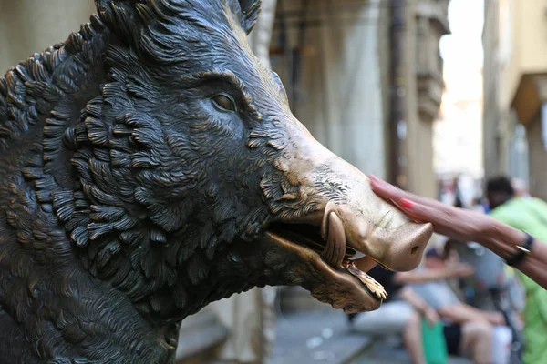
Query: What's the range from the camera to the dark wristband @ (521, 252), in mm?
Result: 1656 millimeters.
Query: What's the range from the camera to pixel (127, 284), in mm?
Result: 1230 millimeters.
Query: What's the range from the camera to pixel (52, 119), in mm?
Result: 1241 millimeters.
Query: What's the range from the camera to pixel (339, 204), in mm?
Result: 1165 millimeters.
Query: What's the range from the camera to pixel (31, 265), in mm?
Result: 1220 millimeters.
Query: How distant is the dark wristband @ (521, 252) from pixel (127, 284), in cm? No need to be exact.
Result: 68 centimeters.
